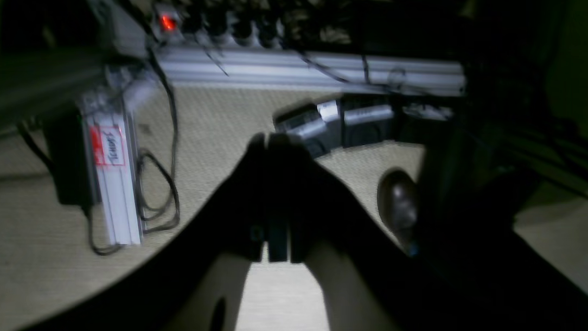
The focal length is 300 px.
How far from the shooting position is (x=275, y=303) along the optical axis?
0.863 meters

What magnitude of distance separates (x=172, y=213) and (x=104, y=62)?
333mm

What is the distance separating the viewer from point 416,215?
718 millimetres

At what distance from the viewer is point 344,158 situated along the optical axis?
2.254 ft

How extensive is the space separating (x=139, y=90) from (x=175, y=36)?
0.373 ft

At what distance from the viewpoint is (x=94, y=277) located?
2.451 ft

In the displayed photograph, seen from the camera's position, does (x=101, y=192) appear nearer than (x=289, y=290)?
Yes

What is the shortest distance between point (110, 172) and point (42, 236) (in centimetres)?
31.2

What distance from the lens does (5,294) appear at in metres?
0.716

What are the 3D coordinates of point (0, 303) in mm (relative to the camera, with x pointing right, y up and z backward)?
(-756, -354, -723)

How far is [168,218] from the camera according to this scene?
659 millimetres

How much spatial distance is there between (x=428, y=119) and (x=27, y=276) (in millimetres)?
1023

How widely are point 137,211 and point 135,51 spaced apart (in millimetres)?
319

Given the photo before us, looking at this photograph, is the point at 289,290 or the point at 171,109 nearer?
the point at 171,109

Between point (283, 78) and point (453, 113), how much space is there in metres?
0.363

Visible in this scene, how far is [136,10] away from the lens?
1.514 ft

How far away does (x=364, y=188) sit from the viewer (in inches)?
28.90

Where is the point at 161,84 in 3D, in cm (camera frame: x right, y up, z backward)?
(-23.1, 14.0, -51.3)

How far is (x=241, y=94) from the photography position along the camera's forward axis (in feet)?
1.905

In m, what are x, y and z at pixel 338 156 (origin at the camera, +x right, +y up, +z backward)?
(0.101, 0.020, -0.681)
